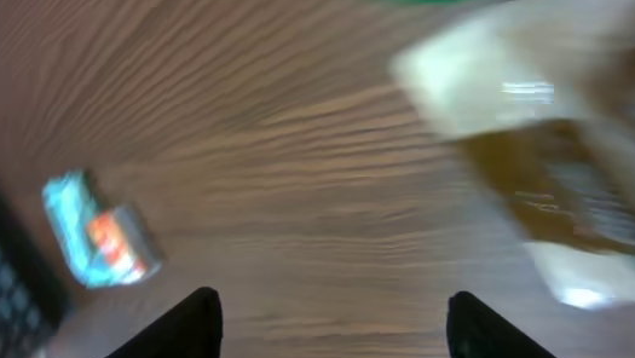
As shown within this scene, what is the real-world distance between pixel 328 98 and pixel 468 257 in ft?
0.393

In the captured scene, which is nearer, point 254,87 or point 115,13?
point 254,87

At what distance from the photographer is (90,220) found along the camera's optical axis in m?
0.424

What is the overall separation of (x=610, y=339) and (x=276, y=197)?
211mm

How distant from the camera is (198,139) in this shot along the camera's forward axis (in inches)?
11.87

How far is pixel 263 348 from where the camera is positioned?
1.269 feet

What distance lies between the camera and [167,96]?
300 millimetres

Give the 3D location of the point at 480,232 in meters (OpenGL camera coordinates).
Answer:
(0.088, -0.029, -0.207)

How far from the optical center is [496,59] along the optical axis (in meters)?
0.150

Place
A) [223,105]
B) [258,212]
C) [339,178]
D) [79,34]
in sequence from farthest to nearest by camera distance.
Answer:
[79,34]
[258,212]
[223,105]
[339,178]

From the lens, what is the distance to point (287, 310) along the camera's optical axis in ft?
1.101

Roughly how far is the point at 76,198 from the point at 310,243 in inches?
11.01

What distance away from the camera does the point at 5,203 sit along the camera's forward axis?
0.597 meters

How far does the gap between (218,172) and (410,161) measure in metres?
0.158

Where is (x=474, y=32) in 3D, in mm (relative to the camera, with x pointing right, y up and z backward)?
(66, 61, -158)

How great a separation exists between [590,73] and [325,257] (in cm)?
19.5

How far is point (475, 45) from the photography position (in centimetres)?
15.3

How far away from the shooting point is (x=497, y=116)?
6.31 inches

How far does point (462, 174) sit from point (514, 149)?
0.118 ft

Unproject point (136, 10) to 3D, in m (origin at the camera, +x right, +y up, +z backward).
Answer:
(-0.128, 0.119, -0.278)

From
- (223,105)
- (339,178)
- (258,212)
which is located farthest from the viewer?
(258,212)

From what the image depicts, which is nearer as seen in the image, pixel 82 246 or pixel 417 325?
pixel 417 325

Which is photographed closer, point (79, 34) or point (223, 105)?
point (223, 105)
